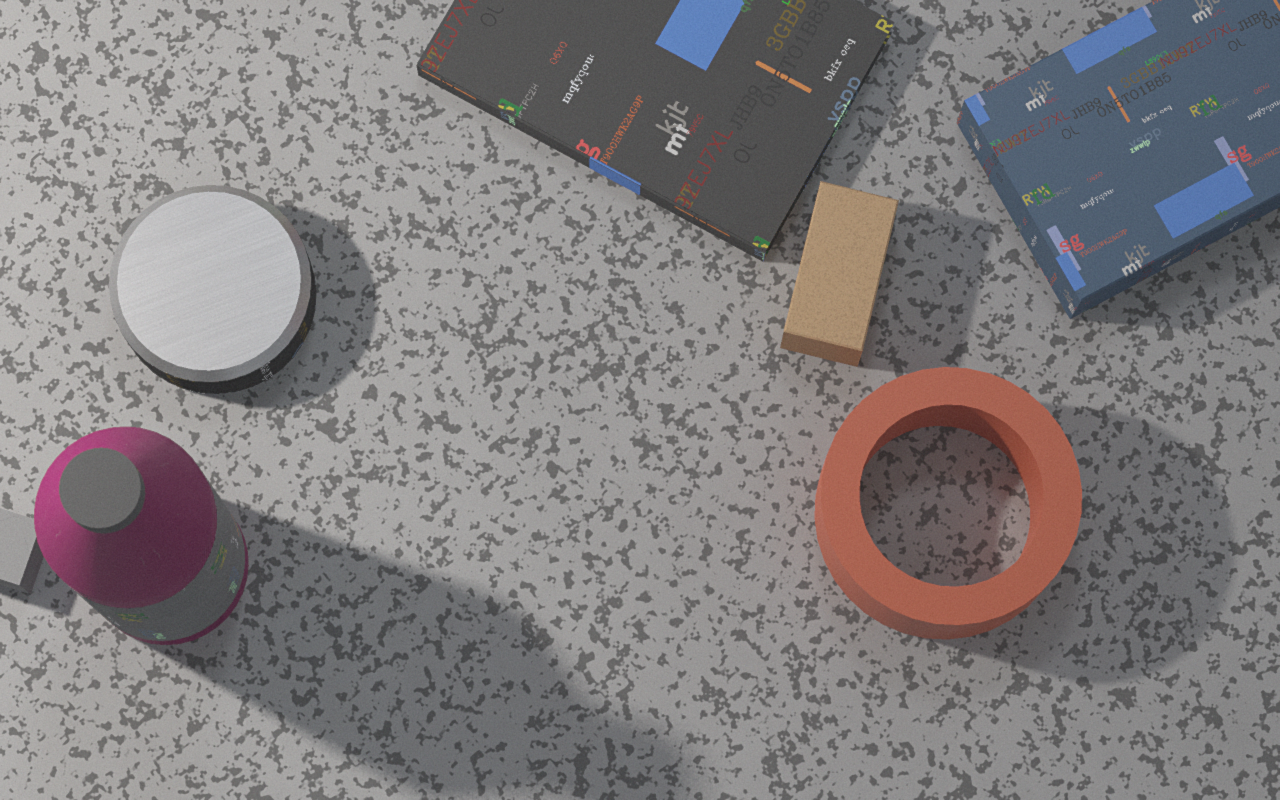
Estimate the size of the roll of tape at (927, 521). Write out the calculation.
Real span ~ 11.3 cm
Edge pixels: (854, 603), (1036, 401)
Apparent span = sqrt((1036 - 854)**2 + (603 - 401)**2) = 272 px
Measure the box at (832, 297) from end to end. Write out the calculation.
Real span ~ 7.2 cm
Edge pixels: (818, 357), (859, 191)
Apparent span = sqrt((859 - 818)**2 + (357 - 191)**2) = 171 px
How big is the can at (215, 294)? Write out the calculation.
Real span ~ 8.8 cm
Edge pixels: (166, 196), (259, 383)
Apparent span = sqrt((259 - 166)**2 + (383 - 196)**2) = 209 px
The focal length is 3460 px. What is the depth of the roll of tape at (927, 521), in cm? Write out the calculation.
Depth = focal length * real span / apparent span = 3460 * 11.3 / 272 = 143.7 cm
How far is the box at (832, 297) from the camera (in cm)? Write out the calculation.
Depth = focal length * real span / apparent span = 3460 * 7.2 / 171 = 145.7 cm
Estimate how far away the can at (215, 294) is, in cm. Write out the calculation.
Depth = focal length * real span / apparent span = 3460 * 8.8 / 209 = 145.7 cm
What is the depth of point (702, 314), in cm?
148.5
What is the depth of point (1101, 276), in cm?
145.2
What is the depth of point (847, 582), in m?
1.435
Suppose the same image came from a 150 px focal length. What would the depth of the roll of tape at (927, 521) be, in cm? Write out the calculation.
Depth = focal length * real span / apparent span = 150 * 11.3 / 272 = 6.2 cm
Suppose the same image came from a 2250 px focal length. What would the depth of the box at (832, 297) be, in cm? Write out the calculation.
Depth = focal length * real span / apparent span = 2250 * 7.2 / 171 = 94.7 cm
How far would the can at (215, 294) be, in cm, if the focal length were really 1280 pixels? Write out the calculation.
Depth = focal length * real span / apparent span = 1280 * 8.8 / 209 = 53.9 cm
